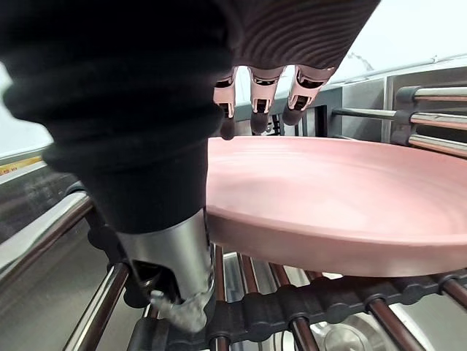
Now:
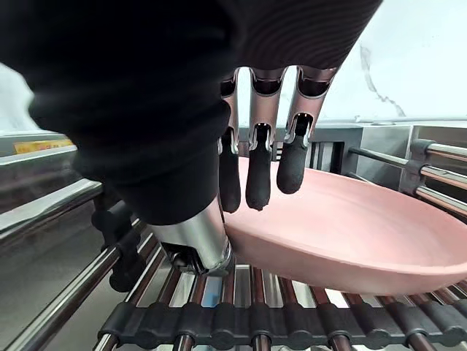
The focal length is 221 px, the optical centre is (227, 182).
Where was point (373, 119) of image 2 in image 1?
[345, 78]
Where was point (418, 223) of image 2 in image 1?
[414, 172]
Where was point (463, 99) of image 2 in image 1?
[424, 42]
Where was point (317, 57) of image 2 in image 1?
on the gripper
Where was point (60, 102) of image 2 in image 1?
on the gripper
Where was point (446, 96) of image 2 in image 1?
[408, 41]
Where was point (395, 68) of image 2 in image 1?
hidden
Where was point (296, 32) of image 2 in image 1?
on the gripper
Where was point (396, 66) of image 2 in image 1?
hidden
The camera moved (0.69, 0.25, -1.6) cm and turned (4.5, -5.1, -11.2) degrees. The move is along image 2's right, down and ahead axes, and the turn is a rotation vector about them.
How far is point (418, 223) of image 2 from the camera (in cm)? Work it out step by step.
Same point in image 1: (414, 172)
Lens distortion: small
With the camera's turn undone = (414, 172) rotated by (-4.5, 5.1, 11.2) degrees = (448, 231)
Parallax in x = 448 - 418 = 30 px
Pixels from centre = 448 - 227 = 221 px
Depth = (focal length · move right - pixels from centre · move ahead) / parallax = (221 · 0.69 - 221 · (-1.6)) / 30 = (152.49 - (-353.6)) / 30 = 506.09 / 30 = 16.9 cm
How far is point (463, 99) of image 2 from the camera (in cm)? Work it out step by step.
Same point in image 1: (424, 42)
Lens distortion: too large to triangulate
Estimated depth ≈ 42.9 cm
